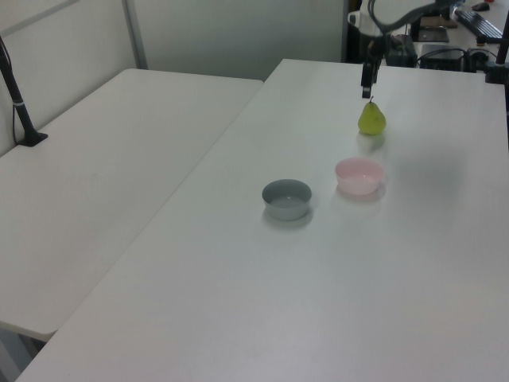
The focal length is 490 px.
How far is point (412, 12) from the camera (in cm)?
101.6
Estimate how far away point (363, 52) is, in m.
1.237
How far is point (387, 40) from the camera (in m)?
1.214
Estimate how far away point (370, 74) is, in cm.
122.6
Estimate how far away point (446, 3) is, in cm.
97.2
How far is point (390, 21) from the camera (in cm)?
104.6
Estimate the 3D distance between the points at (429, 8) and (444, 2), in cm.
3.1
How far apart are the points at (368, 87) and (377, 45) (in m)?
0.103
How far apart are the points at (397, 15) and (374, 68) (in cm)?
23.4
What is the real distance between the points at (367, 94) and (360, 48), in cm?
11.8
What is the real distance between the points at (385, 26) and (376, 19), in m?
0.025
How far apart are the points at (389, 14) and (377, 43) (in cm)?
17.1
